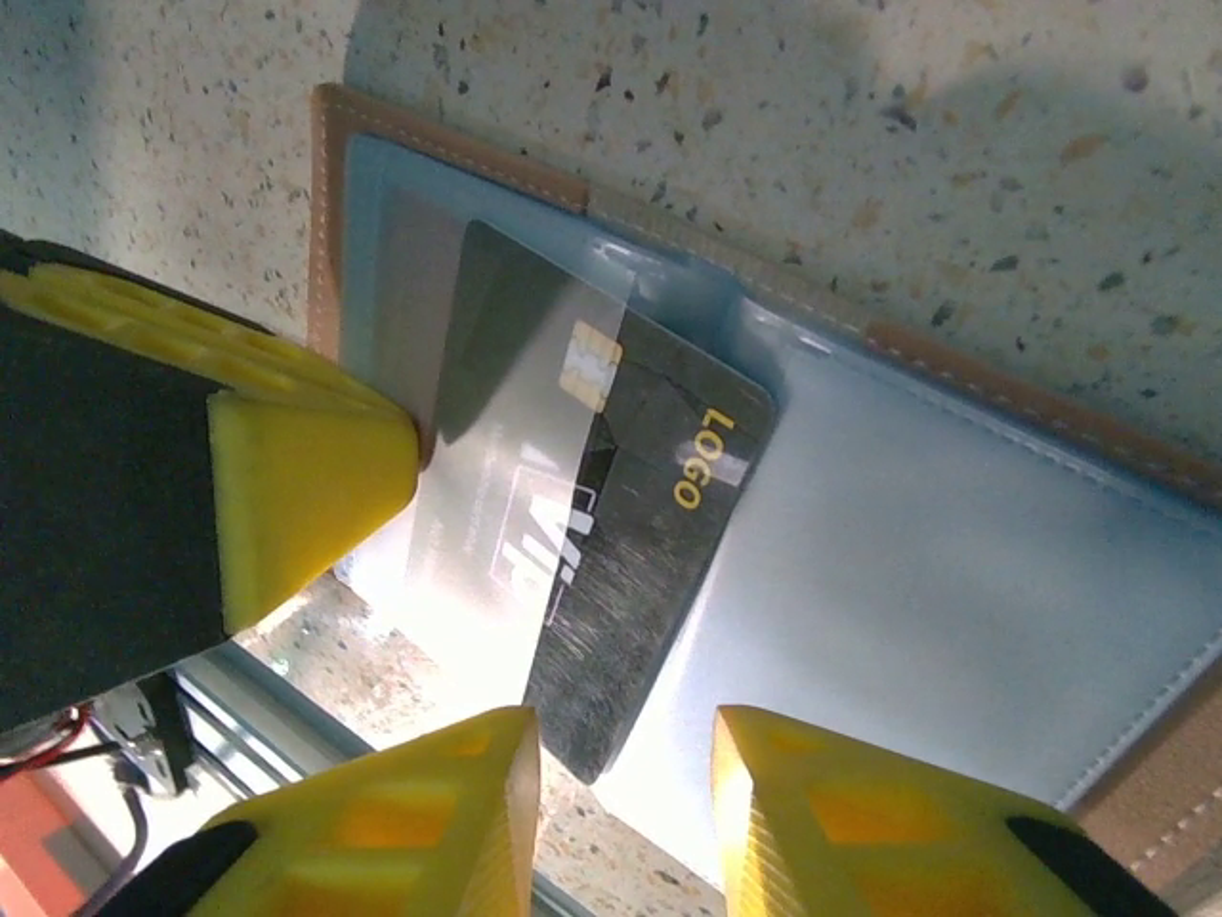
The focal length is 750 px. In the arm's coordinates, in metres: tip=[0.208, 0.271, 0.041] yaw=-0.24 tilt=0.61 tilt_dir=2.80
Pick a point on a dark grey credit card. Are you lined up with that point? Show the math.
Dark grey credit card: pixel (631, 516)
Going straight down, the gripper lands at: (708, 656)
Offset right in the image ~ -0.013 m
Offset up in the image ~ 0.019 m
Image right, in the arm's axes = (cos(yaw), sin(yaw)) = (cos(-0.24), sin(-0.24)) = (0.971, -0.238)
Image up, in the arm's axes = (-sin(yaw), cos(yaw)) = (0.238, 0.971)
Move = offset right * image right + offset up * image up = -0.013 * (0.971, -0.238) + 0.019 * (0.238, 0.971) = (-0.008, 0.022) m
Target = tip + move = (0.208, 0.271) + (-0.008, 0.022) = (0.200, 0.293) m
Length of the move = sqrt((-0.008)**2 + 0.022**2) = 0.023 m
Lined up (within 0.02 m)? 0.023 >= 0.02, so no
